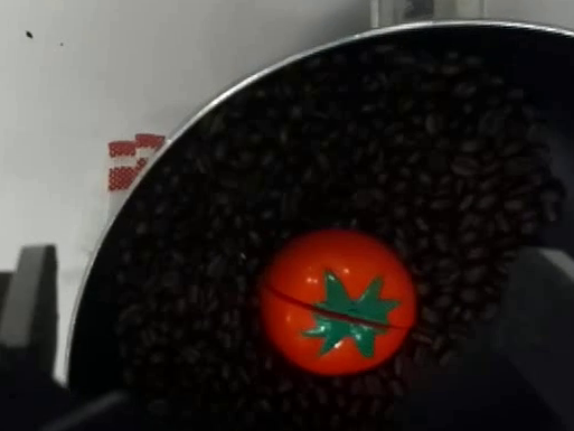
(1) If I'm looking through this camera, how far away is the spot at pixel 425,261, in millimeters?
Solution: approximately 370 mm
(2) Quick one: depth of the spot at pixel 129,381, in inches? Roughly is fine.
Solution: approximately 14 in
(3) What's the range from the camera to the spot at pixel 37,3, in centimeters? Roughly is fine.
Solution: approximately 35 cm
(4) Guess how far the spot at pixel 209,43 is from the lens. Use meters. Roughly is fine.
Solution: approximately 0.36 m
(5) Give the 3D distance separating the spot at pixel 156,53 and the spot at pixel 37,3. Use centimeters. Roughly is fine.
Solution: approximately 6 cm
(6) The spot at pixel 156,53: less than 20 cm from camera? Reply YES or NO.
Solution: NO
